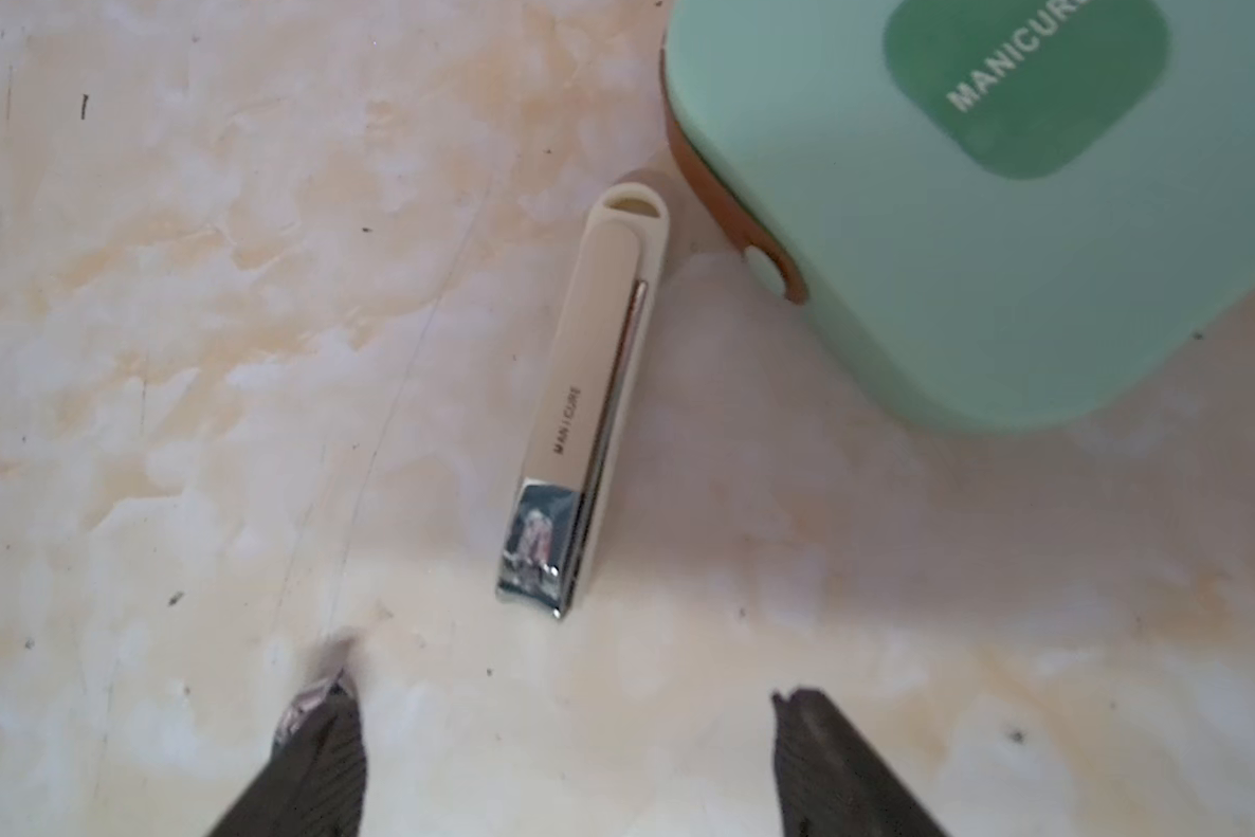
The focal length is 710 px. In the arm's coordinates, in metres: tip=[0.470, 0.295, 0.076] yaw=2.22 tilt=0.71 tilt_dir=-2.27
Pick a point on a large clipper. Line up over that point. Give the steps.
Large clipper: at (582, 402)
Where the gripper would land: (612, 676)
Error right in the image ≈ -0.004 m
Error up in the image ≈ 0.054 m
Image right, in the arm's axes = (cos(yaw), sin(yaw)) = (cos(2.22), sin(2.22)) = (-0.605, 0.797)
Image up, in the arm's axes = (-sin(yaw), cos(yaw)) = (-0.797, -0.605)
Move = error right * image right + error up * image up = -0.004 * (-0.605, 0.797) + 0.054 * (-0.797, -0.605) = (-0.041, -0.036) m
Goal = tip + move = (0.470, 0.295) + (-0.041, -0.036) = (0.429, 0.259) m
Distance to move = sqrt((-0.041)^2 + (-0.036)^2) = 0.055 m
Already lined up (within 0.02 m)? 0.055 >= 0.02, so no
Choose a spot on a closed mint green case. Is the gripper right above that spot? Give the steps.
Closed mint green case: at (1065, 73)
Where the gripper would land: (612, 676)
Error right in the image ≈ 0.088 m
Error up in the image ≈ 0.105 m
Image right, in the arm's axes = (cos(yaw), sin(yaw)) = (cos(2.22), sin(2.22)) = (-0.605, 0.797)
Image up, in the arm's axes = (-sin(yaw), cos(yaw)) = (-0.797, -0.605)
Move = error right * image right + error up * image up = 0.088 * (-0.605, 0.797) + 0.105 * (-0.797, -0.605) = (-0.137, 0.007) m
Goal = tip + move = (0.470, 0.295) + (-0.137, 0.007) = (0.333, 0.302) m
Distance to move = sqrt((-0.137)^2 + 0.007^2) = 0.137 m
Lined up (within 0.02 m)? 0.137 >= 0.02, so no
